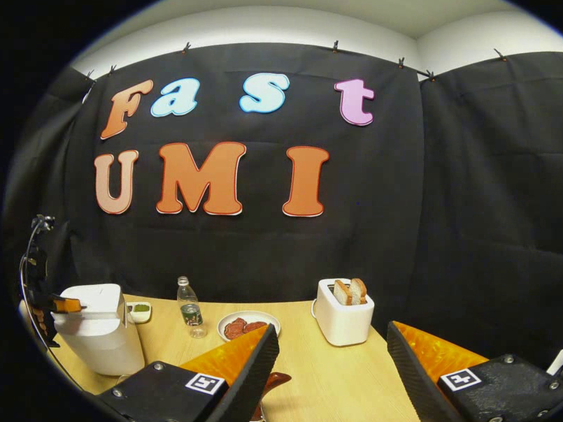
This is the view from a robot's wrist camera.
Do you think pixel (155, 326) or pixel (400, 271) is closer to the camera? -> pixel (155, 326)
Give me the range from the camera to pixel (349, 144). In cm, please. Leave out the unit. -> 89.0
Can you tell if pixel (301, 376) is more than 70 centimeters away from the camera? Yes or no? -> No.
